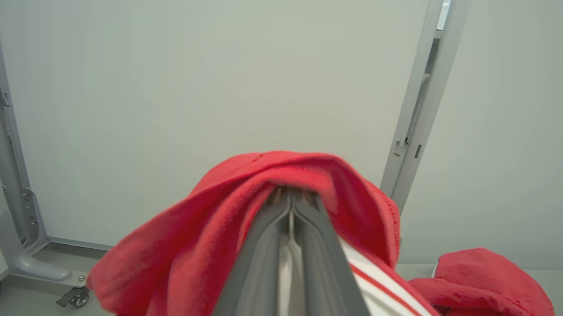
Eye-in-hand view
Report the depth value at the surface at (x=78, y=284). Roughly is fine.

It's 621 mm away.

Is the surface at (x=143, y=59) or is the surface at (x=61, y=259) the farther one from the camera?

Probably the surface at (x=61, y=259).

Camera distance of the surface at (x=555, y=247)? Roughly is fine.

691 mm, roughly.

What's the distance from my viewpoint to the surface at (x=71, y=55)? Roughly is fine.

Roughly 549 mm from the viewpoint.

